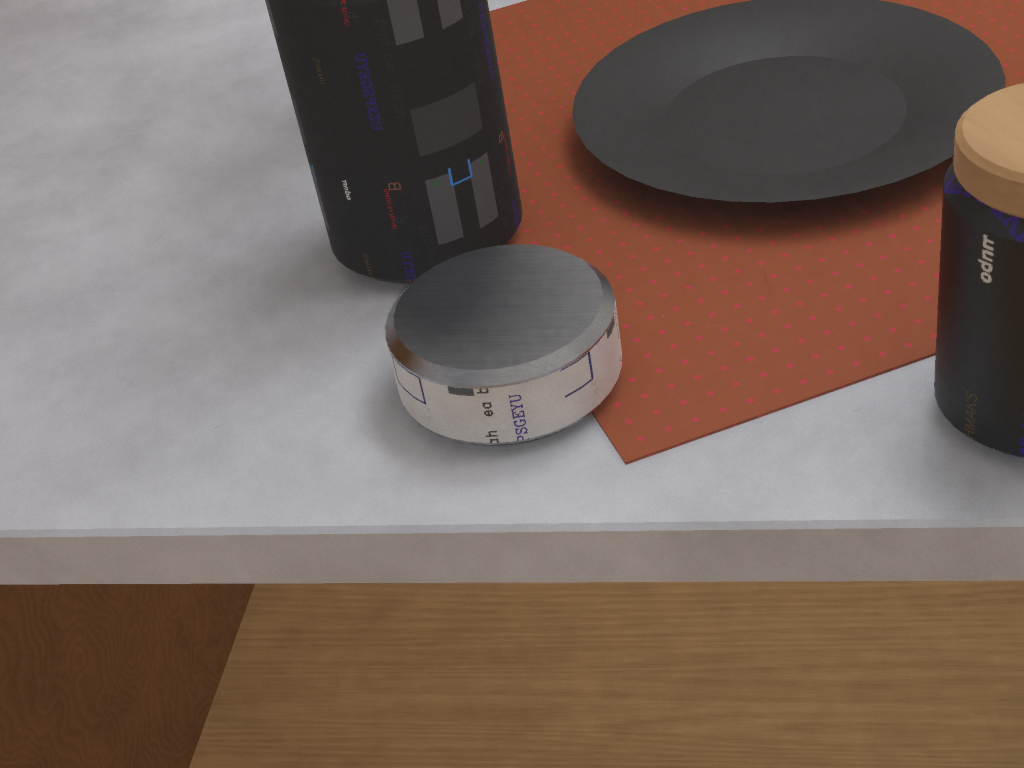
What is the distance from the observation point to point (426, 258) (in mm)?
592

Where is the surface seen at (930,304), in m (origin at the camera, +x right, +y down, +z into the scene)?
(0.158, -0.030, 0.545)

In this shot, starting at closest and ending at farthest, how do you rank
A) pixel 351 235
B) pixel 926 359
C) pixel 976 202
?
pixel 976 202
pixel 926 359
pixel 351 235

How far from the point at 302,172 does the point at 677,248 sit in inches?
7.97

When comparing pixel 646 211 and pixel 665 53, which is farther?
pixel 665 53

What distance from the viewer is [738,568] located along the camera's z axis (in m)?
0.484

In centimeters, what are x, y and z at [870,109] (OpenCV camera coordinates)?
(16.3, -12.5, 65.5)

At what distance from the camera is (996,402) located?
0.461 meters

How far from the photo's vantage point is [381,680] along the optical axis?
146.4cm

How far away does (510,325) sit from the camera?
51.4cm

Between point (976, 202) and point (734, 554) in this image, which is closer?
point (976, 202)

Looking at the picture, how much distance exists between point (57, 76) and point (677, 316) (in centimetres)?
44.7

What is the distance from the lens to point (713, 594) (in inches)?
58.60

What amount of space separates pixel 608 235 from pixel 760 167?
7.6 cm

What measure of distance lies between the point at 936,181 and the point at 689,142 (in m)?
0.112

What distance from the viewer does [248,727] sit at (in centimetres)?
144.2

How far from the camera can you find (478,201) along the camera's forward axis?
0.587m
